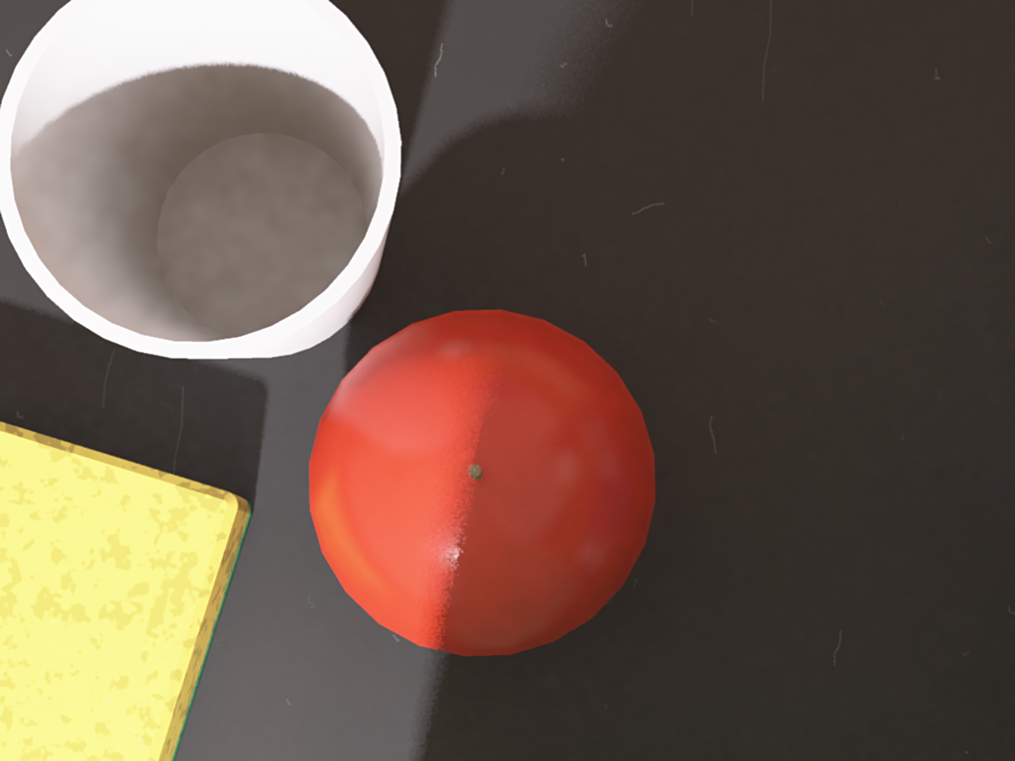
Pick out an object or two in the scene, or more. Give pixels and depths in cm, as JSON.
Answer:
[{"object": "cup", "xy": [200, 171], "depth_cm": 64.1}]

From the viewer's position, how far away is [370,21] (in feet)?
2.12

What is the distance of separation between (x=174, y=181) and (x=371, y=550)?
11.2 cm

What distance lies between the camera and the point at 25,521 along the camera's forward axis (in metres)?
0.61

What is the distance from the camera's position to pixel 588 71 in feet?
2.12

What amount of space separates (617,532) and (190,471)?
11.1 cm

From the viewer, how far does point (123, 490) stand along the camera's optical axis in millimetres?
608

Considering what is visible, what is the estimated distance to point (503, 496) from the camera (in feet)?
1.87

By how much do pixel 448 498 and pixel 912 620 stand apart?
0.404 ft

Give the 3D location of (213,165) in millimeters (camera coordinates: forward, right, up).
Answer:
(641, -67, 49)

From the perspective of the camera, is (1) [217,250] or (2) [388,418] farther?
(1) [217,250]

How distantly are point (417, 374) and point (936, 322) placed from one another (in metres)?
0.13

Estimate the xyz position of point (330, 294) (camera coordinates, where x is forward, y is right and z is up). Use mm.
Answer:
(529, -33, 16)

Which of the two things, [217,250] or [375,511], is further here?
[217,250]

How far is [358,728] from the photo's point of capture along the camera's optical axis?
0.63 m

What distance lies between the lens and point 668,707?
63.1cm

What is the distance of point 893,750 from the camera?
2.064 ft
